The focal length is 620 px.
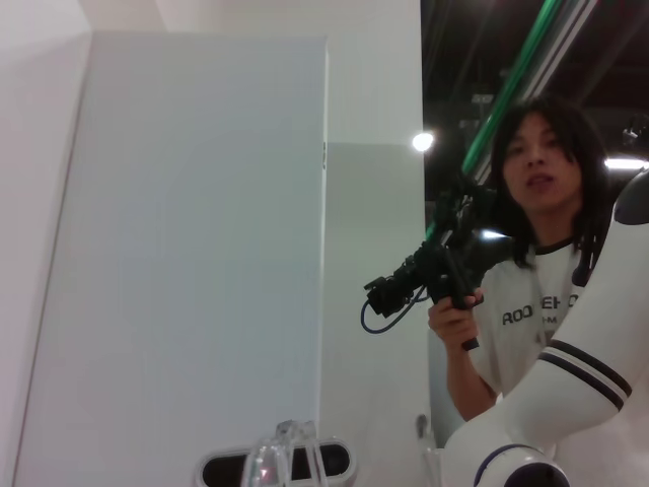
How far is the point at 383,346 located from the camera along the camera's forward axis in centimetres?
192.7

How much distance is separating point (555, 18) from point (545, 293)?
2365mm

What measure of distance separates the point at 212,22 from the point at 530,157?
1600mm

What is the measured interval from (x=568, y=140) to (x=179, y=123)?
0.67 meters

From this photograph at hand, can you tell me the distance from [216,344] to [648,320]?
0.53 m

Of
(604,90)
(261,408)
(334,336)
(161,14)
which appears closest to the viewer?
(261,408)

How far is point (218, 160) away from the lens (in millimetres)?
960

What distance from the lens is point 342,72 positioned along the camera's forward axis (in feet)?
7.77

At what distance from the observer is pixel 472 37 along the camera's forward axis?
161.71 inches

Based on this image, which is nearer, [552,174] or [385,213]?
[552,174]

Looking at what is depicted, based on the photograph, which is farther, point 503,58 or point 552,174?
point 503,58

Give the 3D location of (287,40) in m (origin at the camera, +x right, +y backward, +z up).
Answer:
(-0.052, -1.055, 0.351)

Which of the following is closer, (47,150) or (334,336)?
(47,150)

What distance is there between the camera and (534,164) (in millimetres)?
1124

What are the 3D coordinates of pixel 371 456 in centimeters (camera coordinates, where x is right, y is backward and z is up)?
(15.4, -177.8, -60.1)

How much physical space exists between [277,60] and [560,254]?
2.004ft

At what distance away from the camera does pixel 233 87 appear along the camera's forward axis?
1.01m

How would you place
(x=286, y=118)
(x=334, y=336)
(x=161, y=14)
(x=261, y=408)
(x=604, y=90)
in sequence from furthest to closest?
(x=604, y=90)
(x=334, y=336)
(x=161, y=14)
(x=286, y=118)
(x=261, y=408)

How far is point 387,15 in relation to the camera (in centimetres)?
244.2

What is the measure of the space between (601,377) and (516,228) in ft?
2.00

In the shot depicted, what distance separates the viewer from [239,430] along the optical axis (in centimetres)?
81.7

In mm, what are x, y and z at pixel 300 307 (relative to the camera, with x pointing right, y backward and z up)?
(-25, -878, -88)

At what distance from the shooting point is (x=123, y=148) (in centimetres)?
96.3
